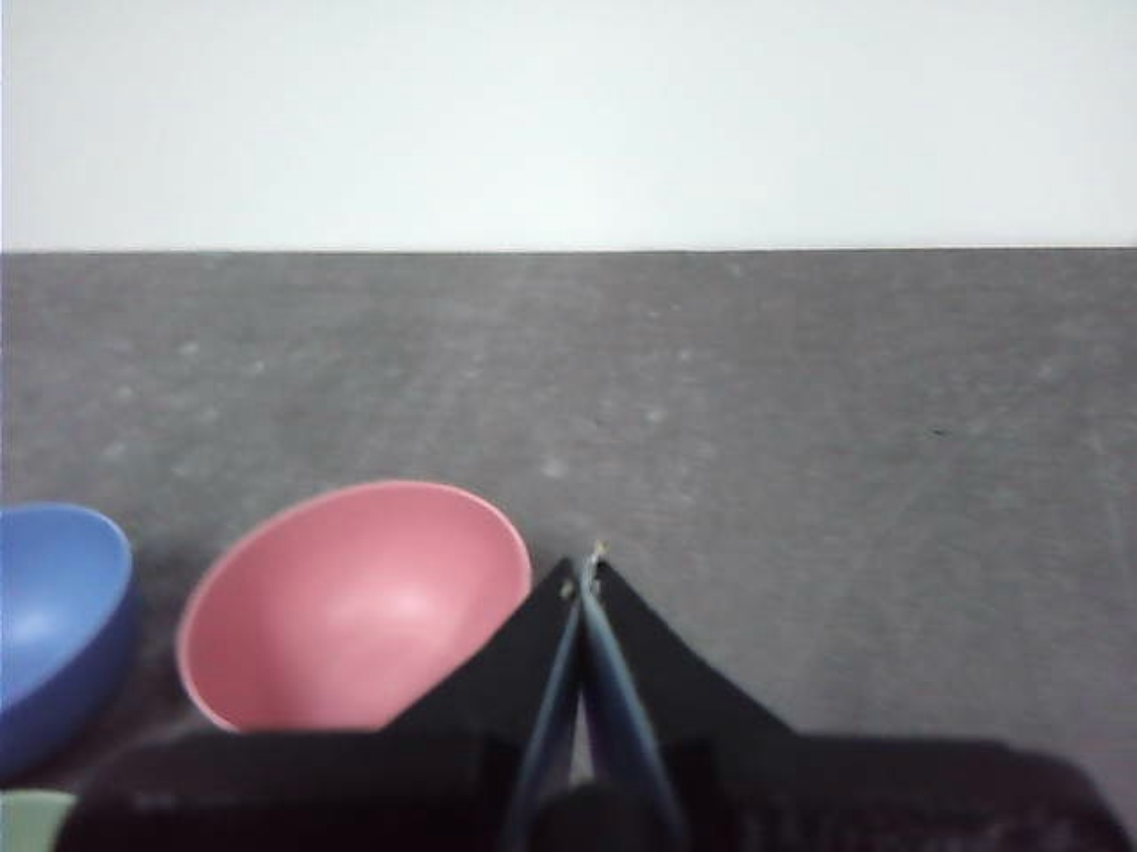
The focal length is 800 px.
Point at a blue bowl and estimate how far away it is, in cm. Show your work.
Pixel: (68, 602)
Endpoints: (69, 506), (69, 739)
Apparent size = 739 - 506 = 233 px
Actual size ~ 11.7 cm
Depth = focal length * actual size / apparent size = 800 * 11.7 / 233 = 40.2 cm
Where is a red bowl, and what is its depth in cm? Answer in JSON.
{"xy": [373, 586], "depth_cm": 42.2}
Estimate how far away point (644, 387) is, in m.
0.601
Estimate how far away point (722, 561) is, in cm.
45.3
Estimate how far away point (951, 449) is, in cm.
51.7
